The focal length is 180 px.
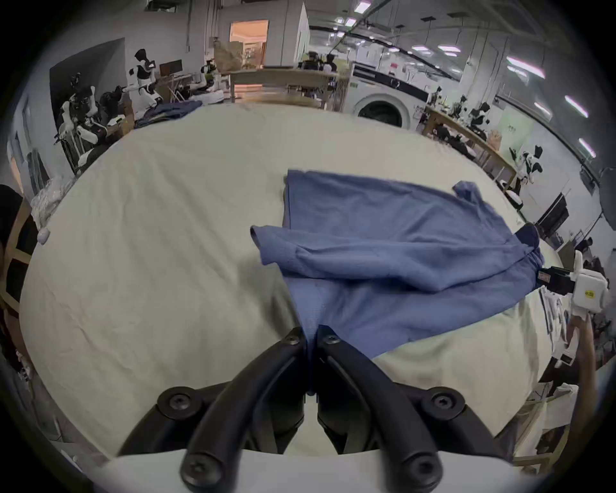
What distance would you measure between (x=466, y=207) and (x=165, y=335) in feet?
1.970

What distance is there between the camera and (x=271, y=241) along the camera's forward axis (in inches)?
6.67

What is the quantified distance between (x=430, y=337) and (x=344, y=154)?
15.77 inches

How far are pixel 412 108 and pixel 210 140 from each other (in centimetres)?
133.9

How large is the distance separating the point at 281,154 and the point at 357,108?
1.075 m

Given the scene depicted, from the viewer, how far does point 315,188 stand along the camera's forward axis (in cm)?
27.8

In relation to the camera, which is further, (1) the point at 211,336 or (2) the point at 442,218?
(2) the point at 442,218

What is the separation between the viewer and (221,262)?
19.5cm

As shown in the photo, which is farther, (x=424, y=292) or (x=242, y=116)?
(x=242, y=116)

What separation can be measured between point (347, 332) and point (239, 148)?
1.323 ft

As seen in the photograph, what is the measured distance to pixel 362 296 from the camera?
168 millimetres

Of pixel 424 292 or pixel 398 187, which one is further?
pixel 398 187

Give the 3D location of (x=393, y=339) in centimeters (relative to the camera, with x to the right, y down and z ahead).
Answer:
(8.5, 9.2, 15.5)

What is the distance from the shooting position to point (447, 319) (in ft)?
0.533

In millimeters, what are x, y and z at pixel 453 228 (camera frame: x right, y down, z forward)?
(268, -34, 267)

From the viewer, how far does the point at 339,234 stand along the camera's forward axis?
217 millimetres

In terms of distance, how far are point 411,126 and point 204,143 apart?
4.617 feet

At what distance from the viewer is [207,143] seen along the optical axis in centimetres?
35.4

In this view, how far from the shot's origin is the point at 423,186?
33.2 cm

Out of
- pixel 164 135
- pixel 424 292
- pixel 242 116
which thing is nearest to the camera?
pixel 424 292

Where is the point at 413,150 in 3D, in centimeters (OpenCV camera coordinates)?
(38.5, -35.4, 53.5)

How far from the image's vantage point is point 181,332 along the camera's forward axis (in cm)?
14.5

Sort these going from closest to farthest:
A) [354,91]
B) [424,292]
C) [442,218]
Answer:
1. [424,292]
2. [442,218]
3. [354,91]
